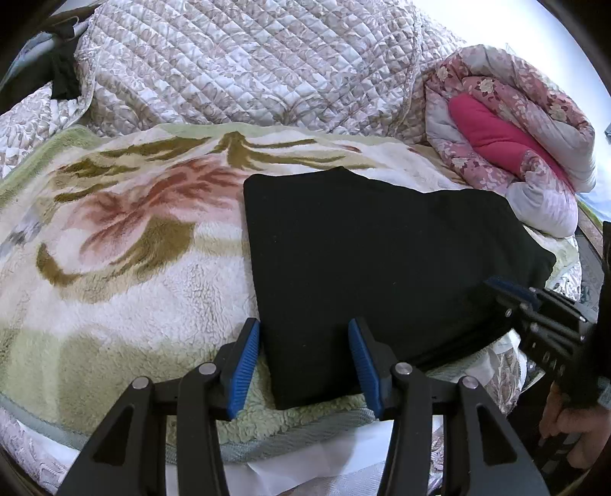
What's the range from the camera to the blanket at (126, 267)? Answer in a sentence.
From the viewpoint of this photo, the blanket at (126, 267) is 13.2 centimeters away.
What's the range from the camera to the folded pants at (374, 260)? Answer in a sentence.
From the viewpoint of this photo, the folded pants at (374, 260) are 15.8 centimeters away.
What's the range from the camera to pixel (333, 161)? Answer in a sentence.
From the viewpoint of this photo, pixel (333, 161) is 31.1 centimeters away.
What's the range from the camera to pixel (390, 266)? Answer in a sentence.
From the viewpoint of this photo, pixel (390, 266) is 15.6 centimeters away.
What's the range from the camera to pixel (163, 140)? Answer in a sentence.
From the viewpoint of this photo, pixel (163, 140) is 29.3 centimeters away.
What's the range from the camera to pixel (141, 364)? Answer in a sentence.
From the viewpoint of this photo, pixel (141, 364) is 9.1 centimeters away.
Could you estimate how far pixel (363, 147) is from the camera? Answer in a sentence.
The image puts pixel (363, 147) at a depth of 41.1 centimeters.
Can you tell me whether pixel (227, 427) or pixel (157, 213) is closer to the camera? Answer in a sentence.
Measured from the camera, the closer of pixel (227, 427) and pixel (157, 213) is pixel (227, 427).
